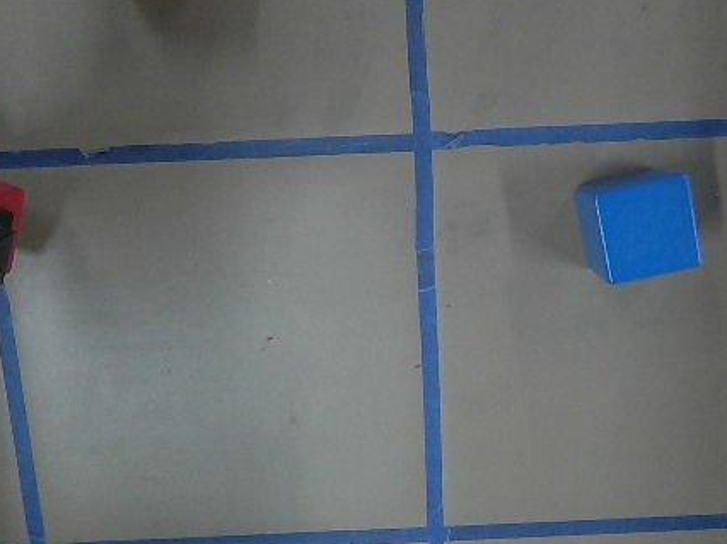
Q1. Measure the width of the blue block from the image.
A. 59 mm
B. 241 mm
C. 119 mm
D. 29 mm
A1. A

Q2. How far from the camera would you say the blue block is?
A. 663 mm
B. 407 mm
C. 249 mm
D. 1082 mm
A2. B

